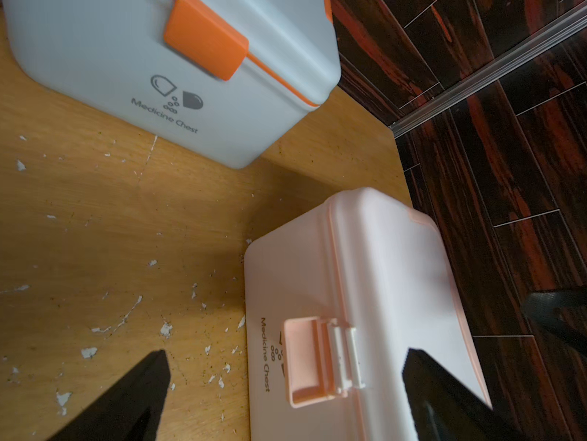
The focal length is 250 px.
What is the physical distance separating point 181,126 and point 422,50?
601mm

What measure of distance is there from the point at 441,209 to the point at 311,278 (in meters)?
0.646

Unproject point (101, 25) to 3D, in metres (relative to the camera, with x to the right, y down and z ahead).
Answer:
(-0.120, -0.113, 0.148)

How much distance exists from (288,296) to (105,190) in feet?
0.564

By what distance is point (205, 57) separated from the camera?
16.1cm

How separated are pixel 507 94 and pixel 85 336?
2.923ft

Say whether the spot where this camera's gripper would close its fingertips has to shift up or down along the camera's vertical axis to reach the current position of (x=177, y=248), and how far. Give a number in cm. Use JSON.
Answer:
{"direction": "up", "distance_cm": 2.7}

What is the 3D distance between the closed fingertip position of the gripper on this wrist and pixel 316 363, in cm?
5.4

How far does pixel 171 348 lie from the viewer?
0.196m

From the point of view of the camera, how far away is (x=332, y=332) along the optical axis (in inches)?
5.75

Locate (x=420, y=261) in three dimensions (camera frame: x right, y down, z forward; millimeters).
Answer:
(101, 30, 202)

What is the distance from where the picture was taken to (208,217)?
25.6 centimetres

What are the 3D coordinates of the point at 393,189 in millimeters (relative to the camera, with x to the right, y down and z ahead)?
(254, -75, 647)

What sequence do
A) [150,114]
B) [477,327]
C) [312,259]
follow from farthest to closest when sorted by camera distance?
[477,327] → [150,114] → [312,259]

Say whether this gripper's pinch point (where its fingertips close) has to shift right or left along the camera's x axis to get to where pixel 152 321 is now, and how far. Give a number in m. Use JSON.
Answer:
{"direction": "left", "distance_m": 0.109}

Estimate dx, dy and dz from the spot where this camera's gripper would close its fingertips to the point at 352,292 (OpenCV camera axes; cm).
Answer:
(4.2, -0.9, 6.4)

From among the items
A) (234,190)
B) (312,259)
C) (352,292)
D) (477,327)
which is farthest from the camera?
(477,327)

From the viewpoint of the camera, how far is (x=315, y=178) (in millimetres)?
417

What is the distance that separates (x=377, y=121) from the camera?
72.0 centimetres

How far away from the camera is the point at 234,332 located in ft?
0.780

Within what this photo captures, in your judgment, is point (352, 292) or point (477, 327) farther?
point (477, 327)

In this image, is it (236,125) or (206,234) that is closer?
(236,125)

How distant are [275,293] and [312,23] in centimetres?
20.3

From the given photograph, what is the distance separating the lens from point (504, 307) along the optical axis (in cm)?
57.6

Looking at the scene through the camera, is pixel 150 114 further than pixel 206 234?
No

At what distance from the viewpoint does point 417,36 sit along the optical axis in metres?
0.548

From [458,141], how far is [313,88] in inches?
26.14
